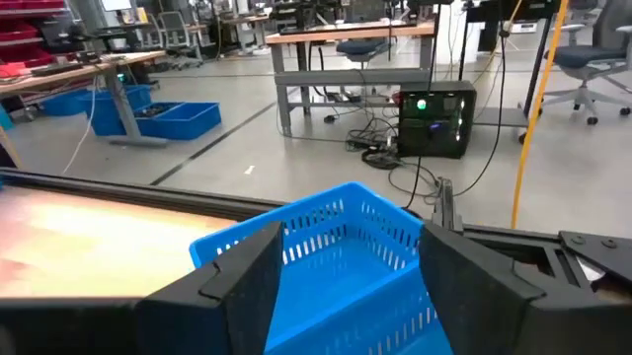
- Please tell me whether the spot at pixel <509, 319> or the spot at pixel <373, 119> is farther from the camera.
- My answer is the spot at pixel <373, 119>.
- Please tell me whether the spot at pixel <146, 110> or the spot at pixel <473, 265> is farther from the camera.
- My answer is the spot at pixel <146, 110>.
- Please tell me whether the spot at pixel <325, 279> or the spot at pixel <261, 155> is farther from the camera.
- My answer is the spot at pixel <261, 155>.
